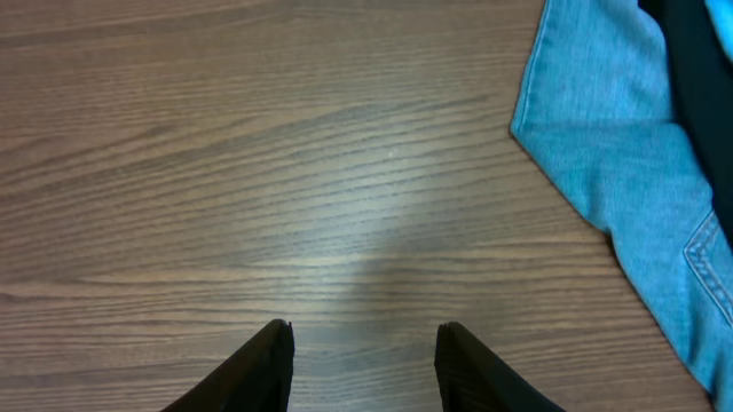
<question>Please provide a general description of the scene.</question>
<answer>A brown surface with a pronounced wood grain fills most of the view and is largely bare. Blue fabric with visible stitching lies along the right side, with a strip of darker material across it. The two fingers of a gripper extend into view at the bottom.</answer>
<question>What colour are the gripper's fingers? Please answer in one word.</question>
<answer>Black</answer>
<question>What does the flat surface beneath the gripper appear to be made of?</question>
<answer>Wood, or a wood-grain laminate.</answer>
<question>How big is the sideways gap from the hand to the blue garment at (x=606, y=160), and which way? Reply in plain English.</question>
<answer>0.179 m right to line up with the blue garment at (x=606, y=160).</answer>
